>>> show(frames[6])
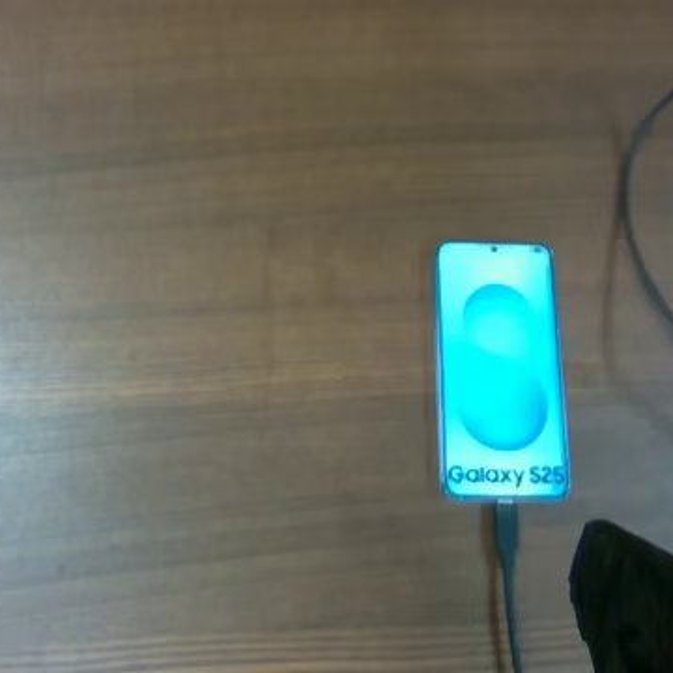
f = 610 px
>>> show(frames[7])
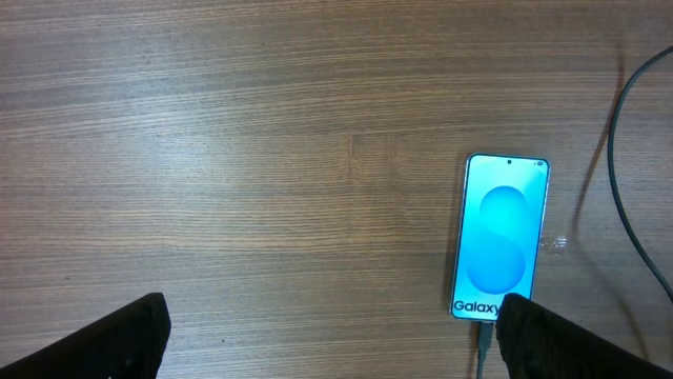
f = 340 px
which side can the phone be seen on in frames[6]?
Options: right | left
right
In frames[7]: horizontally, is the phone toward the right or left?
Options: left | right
right
